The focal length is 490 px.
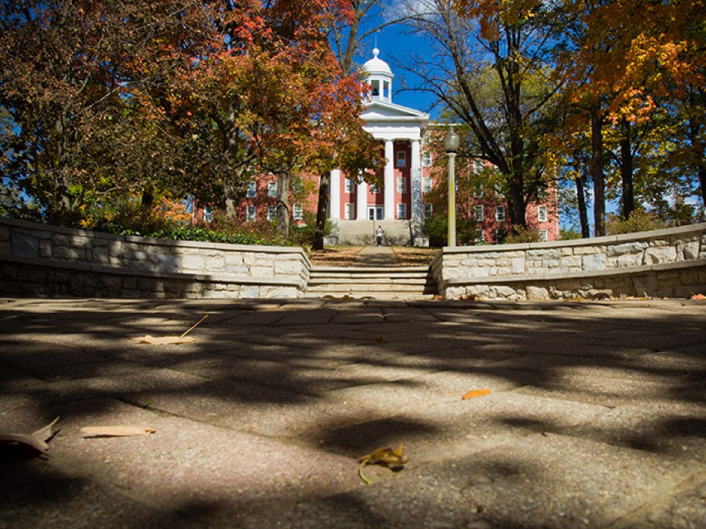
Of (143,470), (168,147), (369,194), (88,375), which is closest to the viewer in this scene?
(143,470)

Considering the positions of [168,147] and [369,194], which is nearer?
[168,147]

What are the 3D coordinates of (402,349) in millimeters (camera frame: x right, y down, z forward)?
(296, 499, 2876)

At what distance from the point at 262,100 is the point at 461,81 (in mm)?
8377

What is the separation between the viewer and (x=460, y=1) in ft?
36.9

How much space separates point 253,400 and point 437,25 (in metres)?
18.3

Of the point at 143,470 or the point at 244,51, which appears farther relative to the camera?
the point at 244,51

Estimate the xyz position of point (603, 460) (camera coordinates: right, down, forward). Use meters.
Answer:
(0.63, 0.50, 1.21)

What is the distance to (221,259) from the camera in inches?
377

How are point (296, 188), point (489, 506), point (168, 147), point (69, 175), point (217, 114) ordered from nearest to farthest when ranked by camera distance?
point (489, 506) → point (69, 175) → point (168, 147) → point (217, 114) → point (296, 188)

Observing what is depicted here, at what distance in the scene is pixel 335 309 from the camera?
5.14 m

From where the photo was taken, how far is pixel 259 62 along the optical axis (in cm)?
1115

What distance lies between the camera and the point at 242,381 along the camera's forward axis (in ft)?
6.89

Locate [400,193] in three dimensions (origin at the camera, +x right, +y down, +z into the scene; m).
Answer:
(4.88, -7.24, 49.68)

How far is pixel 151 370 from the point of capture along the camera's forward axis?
7.45ft

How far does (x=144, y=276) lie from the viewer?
8.74 meters

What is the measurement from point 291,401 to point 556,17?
17.2m

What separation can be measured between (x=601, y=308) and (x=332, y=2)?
464 inches

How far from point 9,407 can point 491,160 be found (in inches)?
771

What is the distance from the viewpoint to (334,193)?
46.4 metres

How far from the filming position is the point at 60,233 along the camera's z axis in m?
8.00

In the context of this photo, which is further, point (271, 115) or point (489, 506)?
point (271, 115)

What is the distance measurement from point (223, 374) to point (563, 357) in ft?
5.64
